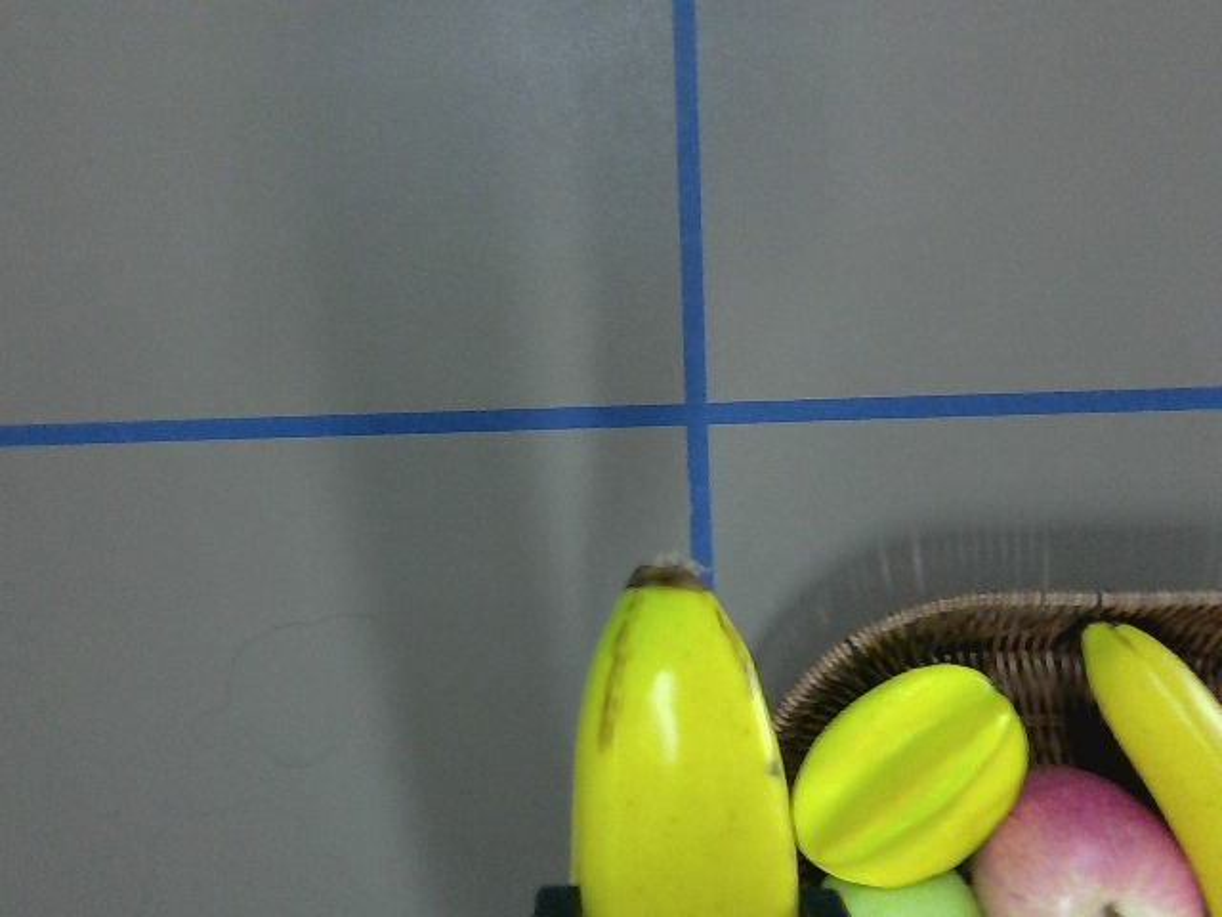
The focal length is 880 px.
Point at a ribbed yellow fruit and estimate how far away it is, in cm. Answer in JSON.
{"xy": [909, 778], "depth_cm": 33.7}
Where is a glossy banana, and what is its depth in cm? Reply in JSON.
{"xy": [680, 793], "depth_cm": 13.6}
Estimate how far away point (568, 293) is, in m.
0.405
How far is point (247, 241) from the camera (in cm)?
40.9
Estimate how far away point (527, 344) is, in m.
0.407
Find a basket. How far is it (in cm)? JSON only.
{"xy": [1012, 635], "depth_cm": 38.4}
